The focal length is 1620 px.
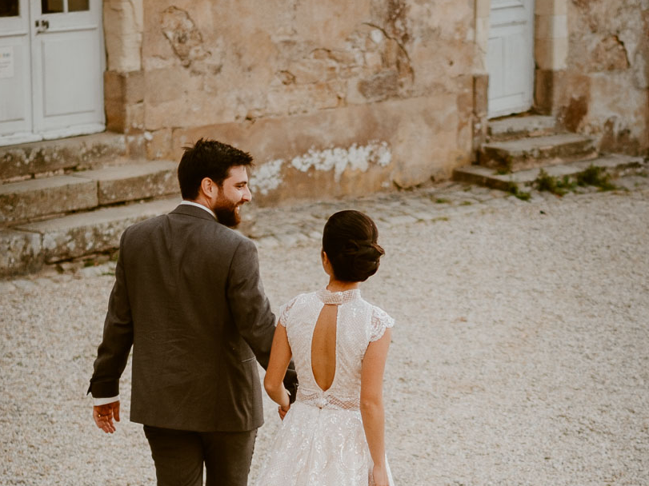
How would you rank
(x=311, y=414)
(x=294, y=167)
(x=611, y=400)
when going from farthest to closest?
(x=294, y=167), (x=611, y=400), (x=311, y=414)

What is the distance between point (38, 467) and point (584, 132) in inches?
305

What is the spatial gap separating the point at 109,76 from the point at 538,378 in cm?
396

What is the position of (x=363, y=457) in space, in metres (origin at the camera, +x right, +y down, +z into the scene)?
(0.11, 0.59, 4.46)

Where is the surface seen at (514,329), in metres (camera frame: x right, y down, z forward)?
(1.01, 0.46, 8.56)

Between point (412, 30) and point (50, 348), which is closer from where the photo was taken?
point (50, 348)

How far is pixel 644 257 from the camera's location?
10129 mm

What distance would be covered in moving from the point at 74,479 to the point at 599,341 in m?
3.12

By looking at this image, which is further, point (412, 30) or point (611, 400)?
point (412, 30)

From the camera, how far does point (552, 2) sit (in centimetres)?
1291

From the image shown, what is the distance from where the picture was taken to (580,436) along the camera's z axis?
6935 millimetres

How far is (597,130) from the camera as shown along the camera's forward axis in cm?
1340

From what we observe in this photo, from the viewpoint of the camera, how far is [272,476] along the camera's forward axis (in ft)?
14.5

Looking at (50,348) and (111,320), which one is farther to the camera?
(50,348)

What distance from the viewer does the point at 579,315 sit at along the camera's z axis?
29.0ft

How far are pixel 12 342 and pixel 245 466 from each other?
12.0 feet

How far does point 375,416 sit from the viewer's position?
4378 millimetres

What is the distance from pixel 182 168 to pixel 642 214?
23.4ft

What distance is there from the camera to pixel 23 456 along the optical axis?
21.8ft

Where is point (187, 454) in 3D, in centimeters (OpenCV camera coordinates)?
(-39, 61, 467)

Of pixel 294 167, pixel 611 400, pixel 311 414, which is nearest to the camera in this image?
pixel 311 414

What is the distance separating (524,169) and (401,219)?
1693 mm

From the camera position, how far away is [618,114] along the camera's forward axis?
1353 centimetres
